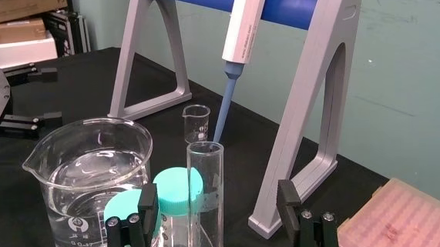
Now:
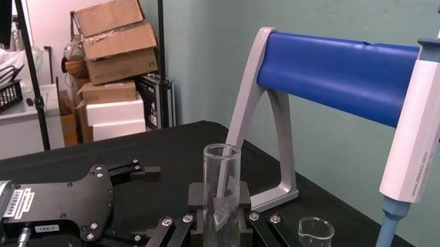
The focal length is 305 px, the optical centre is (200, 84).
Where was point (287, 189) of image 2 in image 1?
[181, 92]
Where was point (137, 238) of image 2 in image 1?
[35, 120]
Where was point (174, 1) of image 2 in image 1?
out of view
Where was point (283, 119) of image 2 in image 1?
[173, 29]
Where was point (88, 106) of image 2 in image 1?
out of view
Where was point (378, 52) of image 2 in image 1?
out of view
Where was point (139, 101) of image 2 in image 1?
[50, 39]
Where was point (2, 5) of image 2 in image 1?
out of view
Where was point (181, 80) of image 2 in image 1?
[94, 15]
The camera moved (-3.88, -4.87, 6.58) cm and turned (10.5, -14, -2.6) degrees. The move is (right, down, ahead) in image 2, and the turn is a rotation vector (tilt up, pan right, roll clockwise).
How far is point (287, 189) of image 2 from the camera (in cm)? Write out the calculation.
Same point in image 1: (181, 92)
Lens distortion: small
Without the rotation = (181, 92) rotated by (-10.5, 14, 2.6) degrees = (255, 150)
Parallax in y = 150 - 189 = -39 px
Pixels from centre = 150 - 84 = 66 px
Depth = (focal length * move down - pixels from centre * move ahead) / parallax = (305 * (-4.87) - 66 * 6.58) / (-39) = (-1485.35 - 434.28) / (-39) = -1919.63 / (-39) = 49.2 cm
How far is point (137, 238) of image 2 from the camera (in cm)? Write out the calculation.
Same point in image 1: (35, 120)
Lens distortion: small
Without the rotation = (35, 120) rotated by (-10.5, 14, 2.6) degrees = (115, 167)
Parallax in y = 167 - 238 = -71 px
Pixels from centre = 167 - 84 = 83 px
Depth = (focal length * move down - pixels from centre * move ahead) / parallax = (305 * (-4.87) - 83 * 6.58) / (-71) = (-1485.35 - 546.14) / (-71) = -2031.49 / (-71) = 28.6 cm
